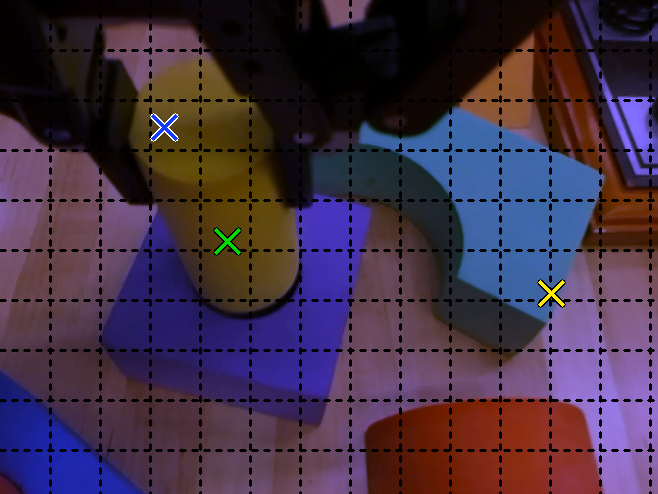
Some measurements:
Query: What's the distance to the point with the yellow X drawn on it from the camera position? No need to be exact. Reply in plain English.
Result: It's about 8 inches away.
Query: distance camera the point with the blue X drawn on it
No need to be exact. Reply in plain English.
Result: About 6 inches from the camera.
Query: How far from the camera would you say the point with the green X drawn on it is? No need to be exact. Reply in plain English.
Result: I'd say 6 inches.
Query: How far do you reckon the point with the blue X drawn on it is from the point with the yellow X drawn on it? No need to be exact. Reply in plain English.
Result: Just about 6 inches.
